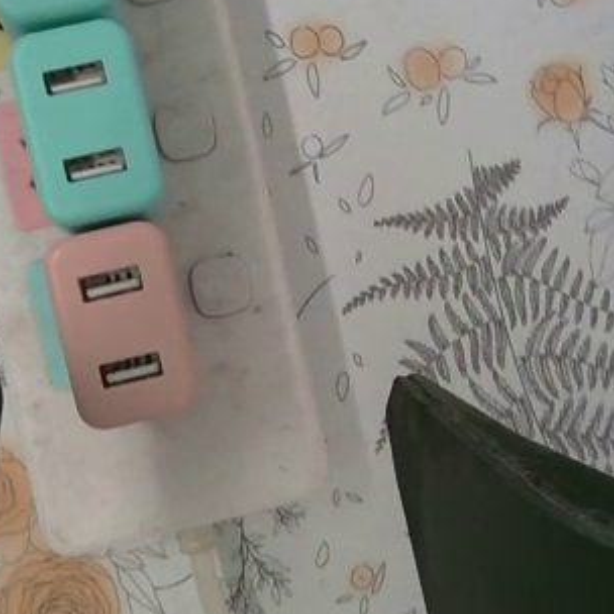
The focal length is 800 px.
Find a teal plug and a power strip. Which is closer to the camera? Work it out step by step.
Teal plug: at (87, 128), depth ≈ 16.1 cm
Power strip: at (241, 453), depth ≈ 20.9 cm
Comparison: 16.1 < 20.9
Closer: teal plug
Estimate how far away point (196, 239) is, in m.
0.208
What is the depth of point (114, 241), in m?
0.161
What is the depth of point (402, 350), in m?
0.242
